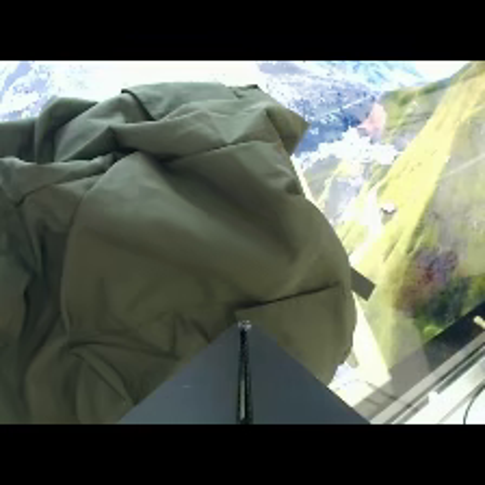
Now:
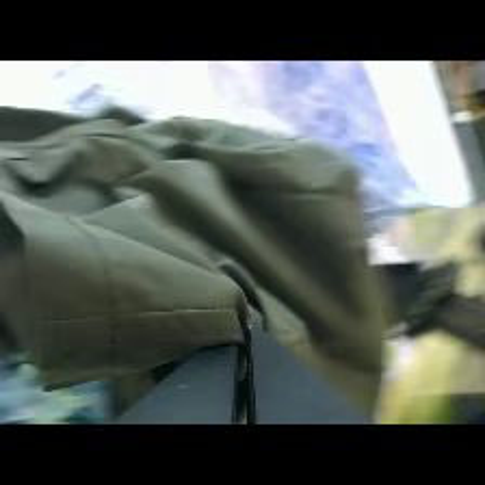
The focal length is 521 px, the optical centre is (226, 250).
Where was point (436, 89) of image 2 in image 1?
out of view
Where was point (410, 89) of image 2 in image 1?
out of view
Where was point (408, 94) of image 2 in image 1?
out of view
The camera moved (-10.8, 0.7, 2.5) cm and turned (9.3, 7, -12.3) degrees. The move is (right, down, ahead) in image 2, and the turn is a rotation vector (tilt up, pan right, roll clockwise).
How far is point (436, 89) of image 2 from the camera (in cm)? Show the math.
Same point in image 1: out of view, so can't triangulate
Depth by eye: about 94.6 cm
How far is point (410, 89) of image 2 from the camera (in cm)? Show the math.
Same point in image 1: out of view, so can't triangulate
Depth by eye: about 87.7 cm
